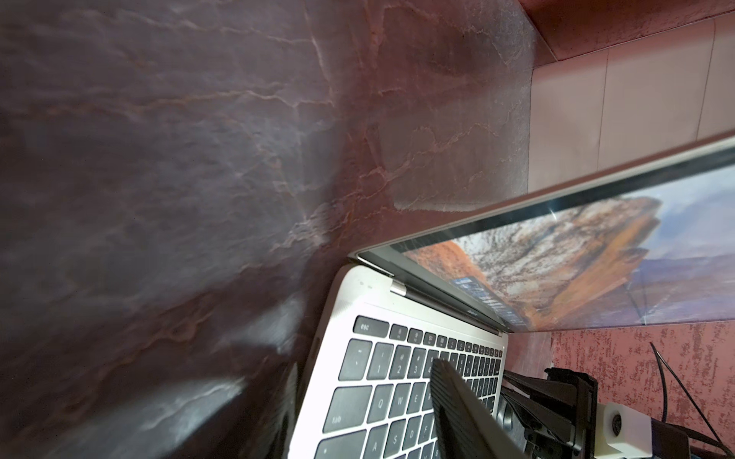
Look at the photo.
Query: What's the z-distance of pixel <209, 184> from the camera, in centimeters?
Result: About 7.5 centimeters
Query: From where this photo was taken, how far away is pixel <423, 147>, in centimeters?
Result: About 15.9 centimeters
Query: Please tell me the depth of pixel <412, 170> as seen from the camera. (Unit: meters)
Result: About 0.151 meters
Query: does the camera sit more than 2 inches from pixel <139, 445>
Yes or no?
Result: Yes
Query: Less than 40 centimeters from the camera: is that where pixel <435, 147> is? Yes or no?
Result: Yes
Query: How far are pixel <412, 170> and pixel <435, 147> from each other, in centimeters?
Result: About 3.2 centimeters
